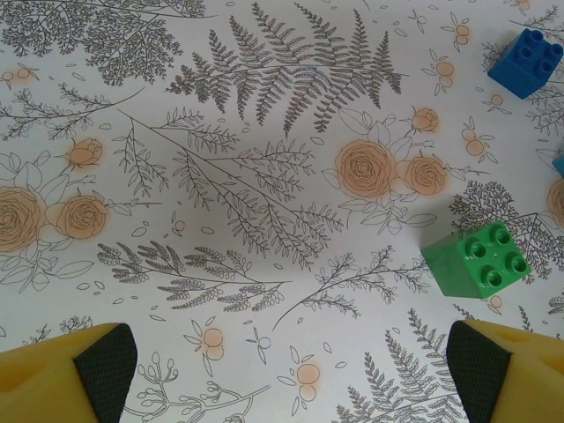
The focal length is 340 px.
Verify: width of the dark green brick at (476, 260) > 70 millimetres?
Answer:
no
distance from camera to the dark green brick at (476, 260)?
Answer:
17.7 centimetres
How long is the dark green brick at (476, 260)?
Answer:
4.9 centimetres
